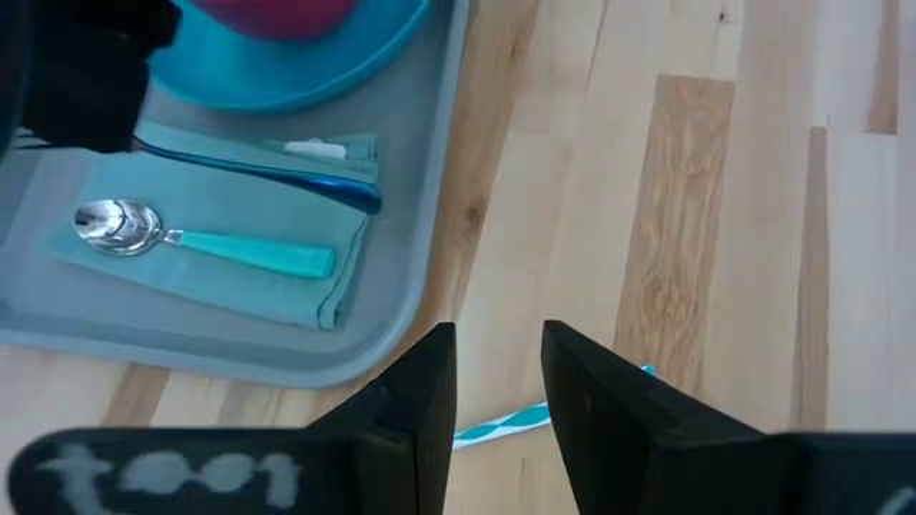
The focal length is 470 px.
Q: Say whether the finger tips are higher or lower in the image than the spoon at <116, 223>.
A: In the image, the finger tips appear lower than the spoon at <116, 223>.
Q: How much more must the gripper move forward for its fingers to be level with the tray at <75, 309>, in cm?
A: About 18.6 cm along the axis.
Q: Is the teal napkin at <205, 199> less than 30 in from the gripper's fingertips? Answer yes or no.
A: yes
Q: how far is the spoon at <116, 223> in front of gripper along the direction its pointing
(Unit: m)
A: That'd be 0.197 m.
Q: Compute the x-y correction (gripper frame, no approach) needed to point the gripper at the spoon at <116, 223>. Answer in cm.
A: Shift 23.9 cm left and 2.4 cm down.
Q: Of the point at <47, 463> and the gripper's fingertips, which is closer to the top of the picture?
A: The gripper's fingertips are nearer the top of the picture than the point at <47, 463>.
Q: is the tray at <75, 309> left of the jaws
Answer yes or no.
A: yes
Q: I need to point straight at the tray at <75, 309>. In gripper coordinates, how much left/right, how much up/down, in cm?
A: Move the gripper 27.5 cm left and 8.2 cm down.
